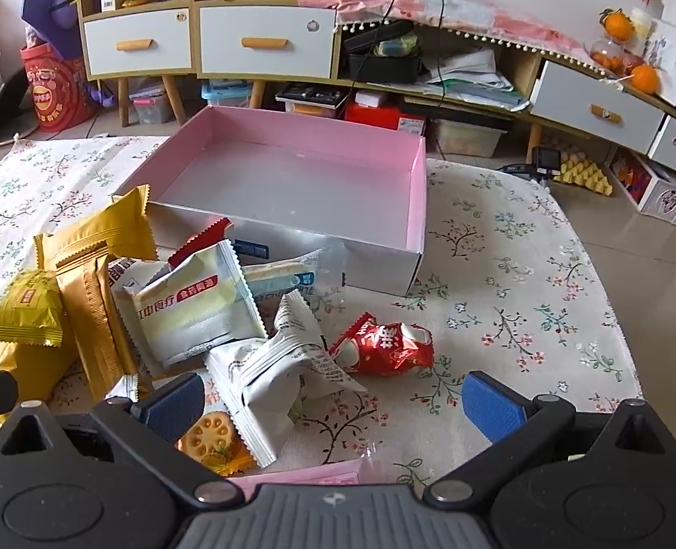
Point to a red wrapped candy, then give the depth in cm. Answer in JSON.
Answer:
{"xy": [384, 346], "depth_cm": 23.0}

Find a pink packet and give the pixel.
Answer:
[310,476]

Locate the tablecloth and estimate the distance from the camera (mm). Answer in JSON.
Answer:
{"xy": [523, 293], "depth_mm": 320}

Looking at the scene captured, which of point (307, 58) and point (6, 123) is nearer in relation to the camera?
point (307, 58)

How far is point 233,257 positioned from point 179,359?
7.1 centimetres

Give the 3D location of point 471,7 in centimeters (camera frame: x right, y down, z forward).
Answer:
(35.3, -70.7, 84.3)

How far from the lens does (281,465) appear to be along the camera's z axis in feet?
0.669

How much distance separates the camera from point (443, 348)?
10.77 inches

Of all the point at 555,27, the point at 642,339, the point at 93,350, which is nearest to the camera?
the point at 93,350

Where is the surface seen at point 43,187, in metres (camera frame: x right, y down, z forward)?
(-0.347, -0.105, 0.371)

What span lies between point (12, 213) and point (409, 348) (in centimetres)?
44.1

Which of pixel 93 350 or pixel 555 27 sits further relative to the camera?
pixel 555 27

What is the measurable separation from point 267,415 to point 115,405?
0.123m

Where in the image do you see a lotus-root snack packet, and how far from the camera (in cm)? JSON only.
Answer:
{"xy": [212, 438], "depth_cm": 19.7}

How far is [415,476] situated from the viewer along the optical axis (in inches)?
8.11

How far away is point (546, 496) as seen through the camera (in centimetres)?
4.9

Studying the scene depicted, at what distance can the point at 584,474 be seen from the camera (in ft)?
0.174

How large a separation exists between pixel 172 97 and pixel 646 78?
4.859 feet

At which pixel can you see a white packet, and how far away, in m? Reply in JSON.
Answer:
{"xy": [271, 374], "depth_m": 0.191}

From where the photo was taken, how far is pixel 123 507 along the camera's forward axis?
46mm

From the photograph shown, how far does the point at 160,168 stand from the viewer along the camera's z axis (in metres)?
0.349

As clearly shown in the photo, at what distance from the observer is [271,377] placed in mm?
191

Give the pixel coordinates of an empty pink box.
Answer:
(417,185)
